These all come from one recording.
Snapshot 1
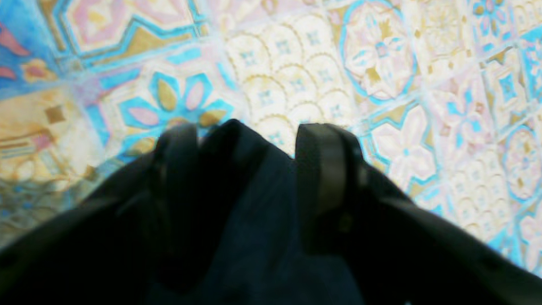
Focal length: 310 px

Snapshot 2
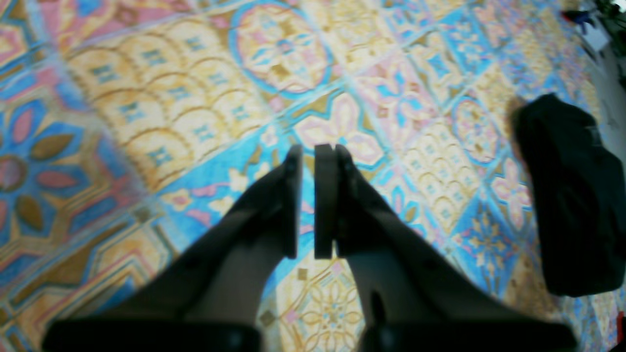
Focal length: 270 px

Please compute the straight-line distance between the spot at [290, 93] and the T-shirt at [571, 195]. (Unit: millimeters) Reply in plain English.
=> The T-shirt at [571, 195] lies at a distance from the spot at [290, 93] of about 368 mm.
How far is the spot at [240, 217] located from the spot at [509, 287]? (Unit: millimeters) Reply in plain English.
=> The segment joining the spot at [240, 217] and the spot at [509, 287] has a length of 327 mm.
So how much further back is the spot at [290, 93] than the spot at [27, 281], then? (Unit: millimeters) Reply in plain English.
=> The extra depth of the spot at [290, 93] over the spot at [27, 281] is 88 mm.
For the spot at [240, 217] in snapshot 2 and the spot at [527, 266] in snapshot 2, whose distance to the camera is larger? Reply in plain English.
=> Of the spot at [240, 217] in snapshot 2 and the spot at [527, 266] in snapshot 2, the one farther from the camera is the spot at [527, 266] in snapshot 2.
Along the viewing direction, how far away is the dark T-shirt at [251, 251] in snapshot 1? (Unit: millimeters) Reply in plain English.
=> The distance from the camera to the dark T-shirt at [251, 251] in snapshot 1 is 179 mm.
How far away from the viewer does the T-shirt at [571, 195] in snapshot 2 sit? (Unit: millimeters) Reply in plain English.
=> The camera's distance to the T-shirt at [571, 195] in snapshot 2 comes out to 326 mm.
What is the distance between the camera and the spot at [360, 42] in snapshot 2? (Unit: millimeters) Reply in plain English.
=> The distance between the lens and the spot at [360, 42] in snapshot 2 is 258 mm.
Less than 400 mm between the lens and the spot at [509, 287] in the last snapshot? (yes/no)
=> yes
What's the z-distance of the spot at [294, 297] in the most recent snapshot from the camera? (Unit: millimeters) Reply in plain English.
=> The spot at [294, 297] in the most recent snapshot has a depth from the camera of 175 mm.
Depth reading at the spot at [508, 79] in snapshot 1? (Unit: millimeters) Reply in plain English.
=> From where the picture was taken, the spot at [508, 79] in snapshot 1 is about 358 mm away.
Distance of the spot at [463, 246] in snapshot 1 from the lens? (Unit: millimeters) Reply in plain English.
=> From where the picture was taken, the spot at [463, 246] in snapshot 1 is about 61 mm away.
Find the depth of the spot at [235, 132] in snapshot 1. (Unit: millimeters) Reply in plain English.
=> The spot at [235, 132] in snapshot 1 sits 178 mm from the camera.
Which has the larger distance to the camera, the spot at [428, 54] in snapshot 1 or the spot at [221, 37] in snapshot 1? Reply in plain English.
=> Of the spot at [428, 54] in snapshot 1 and the spot at [221, 37] in snapshot 1, the more distant from the viewpoint is the spot at [428, 54] in snapshot 1.
